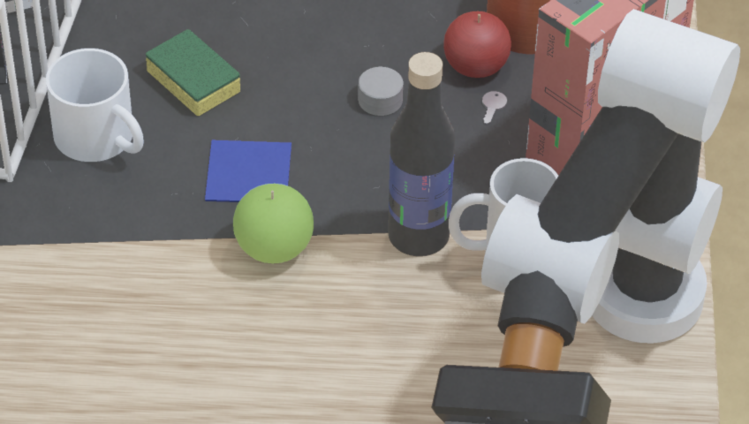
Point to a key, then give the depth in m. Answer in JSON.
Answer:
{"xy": [493, 104], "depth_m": 2.361}

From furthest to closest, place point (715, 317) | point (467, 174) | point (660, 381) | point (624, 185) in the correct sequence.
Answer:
point (715, 317), point (467, 174), point (660, 381), point (624, 185)

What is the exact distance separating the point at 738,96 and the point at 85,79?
1200 millimetres

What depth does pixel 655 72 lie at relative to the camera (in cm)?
189.7

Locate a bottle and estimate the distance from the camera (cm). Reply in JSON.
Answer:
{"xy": [421, 163], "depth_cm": 213.1}

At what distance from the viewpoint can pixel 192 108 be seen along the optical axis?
7.695ft

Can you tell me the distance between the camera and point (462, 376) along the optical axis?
1.955m

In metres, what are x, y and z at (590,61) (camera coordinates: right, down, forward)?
(0.198, -0.138, 2.128)

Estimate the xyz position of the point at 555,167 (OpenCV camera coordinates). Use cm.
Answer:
(17.6, -4.3, 226.1)

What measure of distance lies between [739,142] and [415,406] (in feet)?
3.881

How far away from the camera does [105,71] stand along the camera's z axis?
231.7cm

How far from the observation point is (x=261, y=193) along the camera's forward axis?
86.18 inches

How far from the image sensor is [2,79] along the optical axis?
2371mm

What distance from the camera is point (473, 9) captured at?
2.458 m

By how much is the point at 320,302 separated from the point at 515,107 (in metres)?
0.323

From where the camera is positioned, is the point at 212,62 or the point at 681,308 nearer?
the point at 681,308

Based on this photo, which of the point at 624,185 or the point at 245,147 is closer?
the point at 624,185

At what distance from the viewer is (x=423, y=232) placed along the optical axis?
86.76 inches

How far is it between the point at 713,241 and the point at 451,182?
0.946m
